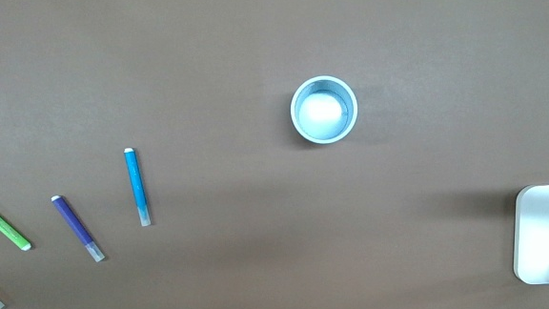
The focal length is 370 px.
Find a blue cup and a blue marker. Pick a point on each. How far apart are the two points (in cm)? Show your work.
Blue cup: at (324, 108), depth ~ 58.3 cm
Blue marker: at (138, 186), depth ~ 61.4 cm
Difference in the image plane ~ 33.2 cm
Depth difference = 61.4 - 58.3 = 3.1 cm
Total distance = sqrt(difference in the image plane**2 + depth difference**2) = sqrt(33.2**2 + 3.1**2) = 33.3 cm
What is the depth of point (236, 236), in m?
0.637
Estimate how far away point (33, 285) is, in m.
0.665
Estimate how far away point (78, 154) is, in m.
0.618
